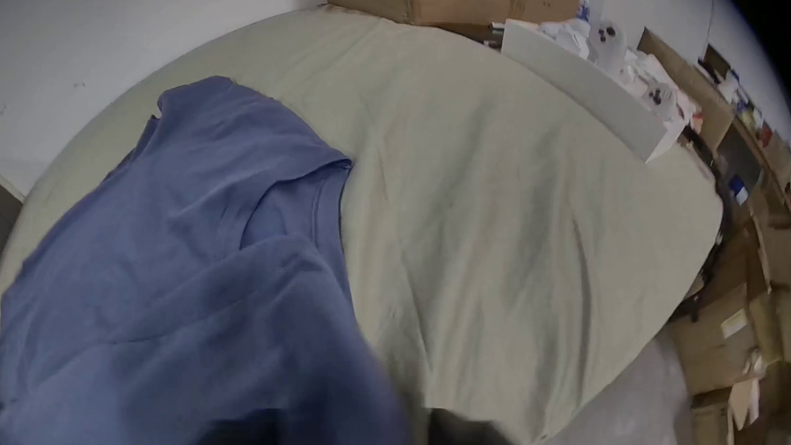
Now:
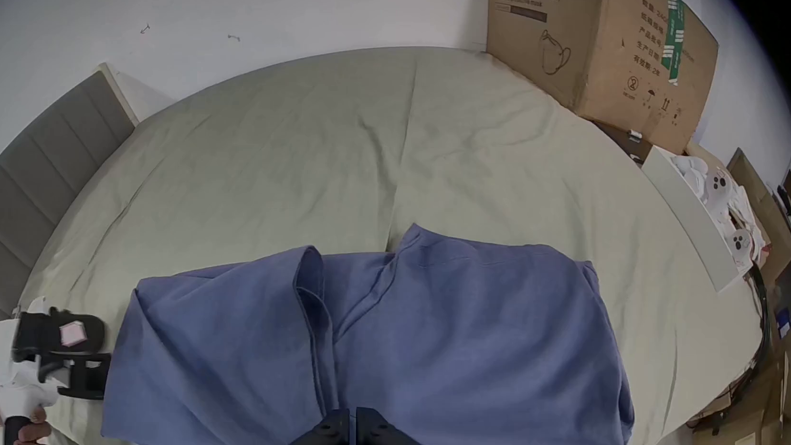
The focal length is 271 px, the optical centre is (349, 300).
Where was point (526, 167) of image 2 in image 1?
[310, 95]
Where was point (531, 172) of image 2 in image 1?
[315, 98]
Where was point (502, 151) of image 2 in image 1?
[286, 90]
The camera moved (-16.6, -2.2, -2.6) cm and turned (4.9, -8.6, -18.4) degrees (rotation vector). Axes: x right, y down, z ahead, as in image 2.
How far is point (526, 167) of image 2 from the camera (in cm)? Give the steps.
In image 1: (310, 95)
Lens distortion: too large to triangulate
Depth: about 27.5 cm
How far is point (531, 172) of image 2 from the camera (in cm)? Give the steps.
In image 1: (315, 98)
Lens distortion: too large to triangulate
Depth: about 27.0 cm
